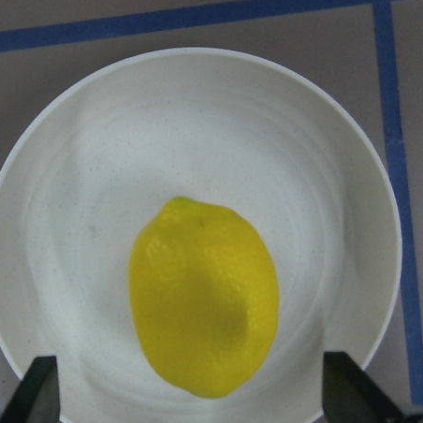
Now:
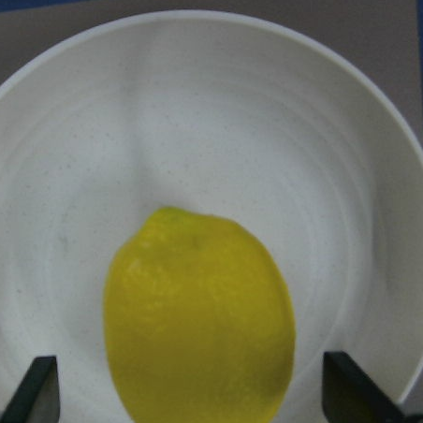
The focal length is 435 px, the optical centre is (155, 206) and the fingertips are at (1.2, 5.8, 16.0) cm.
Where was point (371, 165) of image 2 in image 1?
[340, 169]
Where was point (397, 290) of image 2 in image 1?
[364, 271]
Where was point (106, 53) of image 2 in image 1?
[130, 79]
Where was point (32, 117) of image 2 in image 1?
[71, 128]
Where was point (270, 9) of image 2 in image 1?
[259, 46]
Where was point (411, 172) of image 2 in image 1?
[371, 174]
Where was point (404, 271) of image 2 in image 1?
[369, 255]
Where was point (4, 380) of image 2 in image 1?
[41, 343]
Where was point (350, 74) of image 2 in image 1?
[320, 97]
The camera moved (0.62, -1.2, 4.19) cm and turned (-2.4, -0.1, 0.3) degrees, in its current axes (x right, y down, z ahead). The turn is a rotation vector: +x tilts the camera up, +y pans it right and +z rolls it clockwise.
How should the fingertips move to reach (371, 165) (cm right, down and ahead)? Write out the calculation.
Same point in image 1: (340, 169)
Lens distortion: small
Corrected for the turn = (340, 169) rotated by (2.4, 0.1, -0.3) degrees = (341, 150)
Parallax in x = 341 - 371 = -30 px
Pixels from centre = 341 - 155 = 186 px
Depth = (focal length * move right - pixels from centre * move ahead) / parallax = (435 * 0.62 - 186 * 4.19) / (-30) = (269.7 - 779.34) / (-30) = -509.64 / (-30) = 17.0 cm
Right of the camera = (x - centre x) * depth / focal length = (371 - 155) * 17.0 / 435 = 8.4 cm
Down from the camera = (y - centre y) * depth / focal length = (165 - 206) * 17.0 / 435 = -1.6 cm
From the fingertips = (right, down, depth) - fingertips = (8.4, -1.6, 17.0) - (1.2, 5.8, 16.0) = (7.2, -7.4, 1.0) cm
Between the fingers? no
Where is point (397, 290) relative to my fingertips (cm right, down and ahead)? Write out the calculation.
Same point in image 1: (364, 271)
Lens distortion: small
Corrected for the turn = (364, 271) rotated by (2.4, 0.1, -0.3) degrees = (364, 251)
Parallax in y = 251 - 290 = -39 px
Pixels from centre = 251 - 206 = 45 px
Depth = (focal length * move down - pixels from centre * move ahead) / parallax = (435 * (-1.2) - 45 * 4.19) / (-39) = (-522 - 188.55) / (-39) = -710.55 / (-39) = 18.2 cm
Right of the camera = (x - centre x) * depth / focal length = (397 - 155) * 18.2 / 435 = 10.1 cm
Down from the camera = (y - centre y) * depth / focal length = (290 - 206) * 18.2 / 435 = 3.5 cm
From the fingertips = (right, down, depth) - fingertips = (10.1, 3.5, 18.2) - (1.2, 5.8, 16.0) = (8.9, -2.3, 2.2) cm
Between the fingers? no
